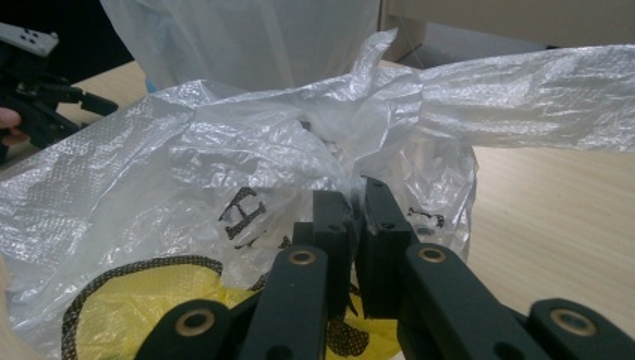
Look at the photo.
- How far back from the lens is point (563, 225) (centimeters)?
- Around 28.7 cm.
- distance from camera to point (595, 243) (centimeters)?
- Maybe 27.2 cm.
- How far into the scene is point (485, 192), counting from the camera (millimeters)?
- Point (485, 192) sits about 318 mm away.
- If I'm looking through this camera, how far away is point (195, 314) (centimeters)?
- I'd estimate 5.7 cm.
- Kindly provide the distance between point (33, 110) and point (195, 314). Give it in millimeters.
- 417 mm or so.
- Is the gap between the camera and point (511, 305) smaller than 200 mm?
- No.
